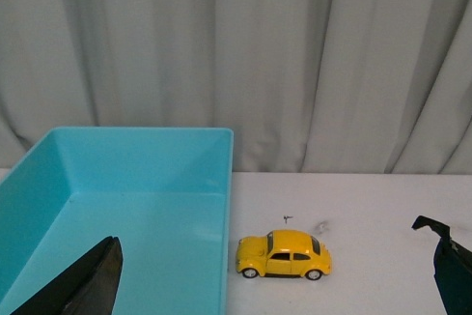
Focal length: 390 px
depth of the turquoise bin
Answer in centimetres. 54.6 centimetres
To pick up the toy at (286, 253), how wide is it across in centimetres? 5.0 centimetres
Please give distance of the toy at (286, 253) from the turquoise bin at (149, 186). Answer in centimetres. 23.0 centimetres
